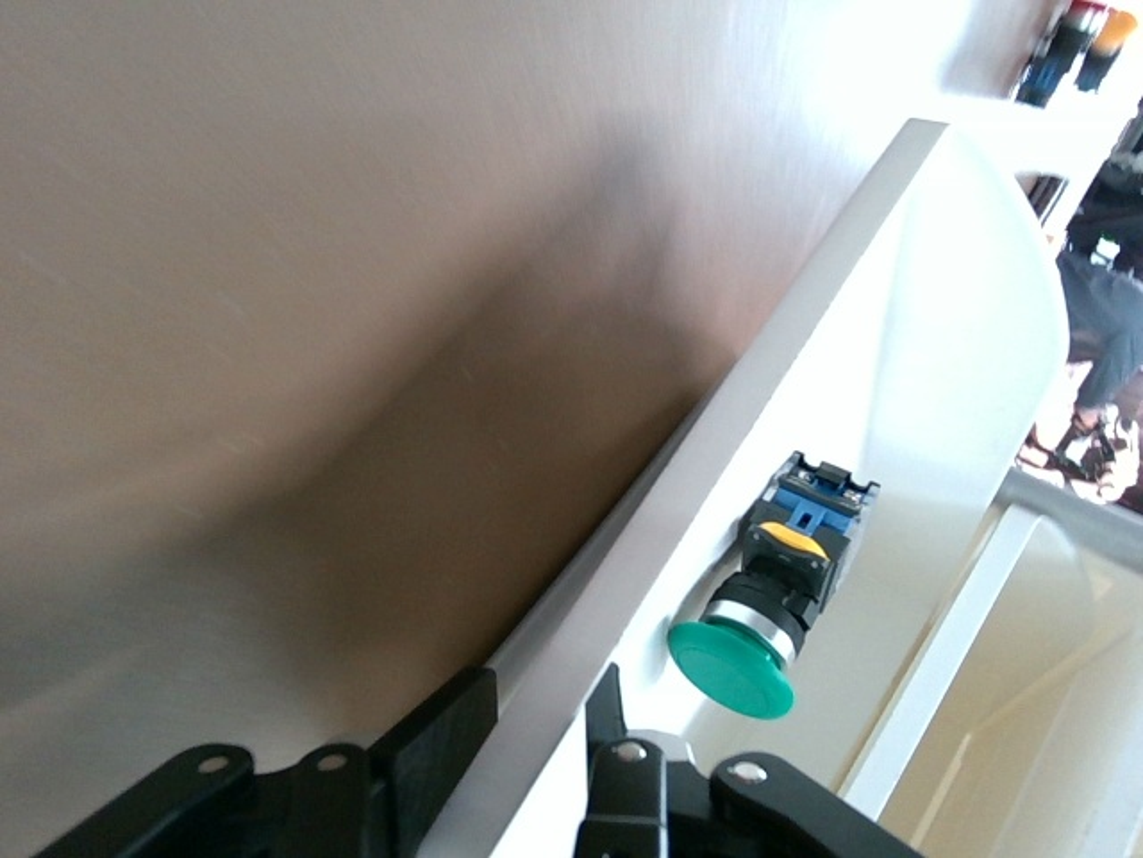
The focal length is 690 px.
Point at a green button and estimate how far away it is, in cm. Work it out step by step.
Location: (727, 662)
Endpoints: (688, 622), (781, 716)
Size in pixels = √((781 - 688)² + (716 - 622)²) = 132 px
Real size ≈ 3.5 cm
Depth = focal length · real size / size in pixels = 690 · 3.5 / 132 = 18.3 cm
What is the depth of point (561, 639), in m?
0.14
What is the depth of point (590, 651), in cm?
13.1
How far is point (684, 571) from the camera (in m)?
0.19
